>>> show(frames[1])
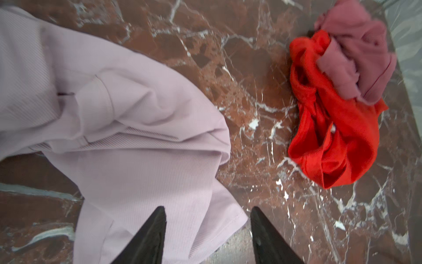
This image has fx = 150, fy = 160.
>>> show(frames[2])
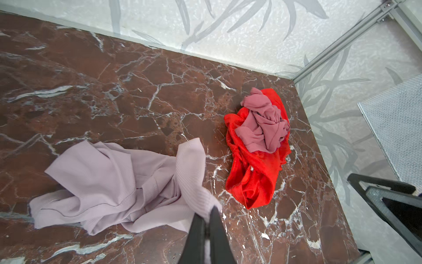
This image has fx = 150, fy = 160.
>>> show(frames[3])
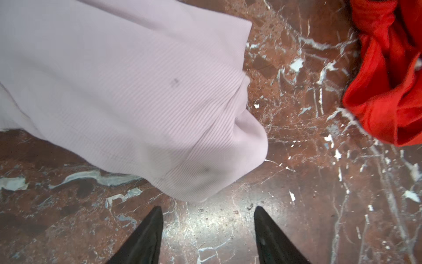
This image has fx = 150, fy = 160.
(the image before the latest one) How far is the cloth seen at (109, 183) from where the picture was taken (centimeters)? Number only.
26.4
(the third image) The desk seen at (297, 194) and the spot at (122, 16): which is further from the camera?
desk seen at (297, 194)
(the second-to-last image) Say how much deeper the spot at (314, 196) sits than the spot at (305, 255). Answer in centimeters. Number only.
10.0
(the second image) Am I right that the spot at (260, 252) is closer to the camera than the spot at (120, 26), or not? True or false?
true
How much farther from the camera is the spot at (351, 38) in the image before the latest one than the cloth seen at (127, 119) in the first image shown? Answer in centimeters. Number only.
43.1
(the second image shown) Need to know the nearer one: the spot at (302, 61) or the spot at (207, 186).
spot at (207, 186)
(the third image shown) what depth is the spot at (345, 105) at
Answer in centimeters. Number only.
19.6
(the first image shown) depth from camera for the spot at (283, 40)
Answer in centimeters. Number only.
30.7
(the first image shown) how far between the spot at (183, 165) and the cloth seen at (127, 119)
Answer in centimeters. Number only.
7.4
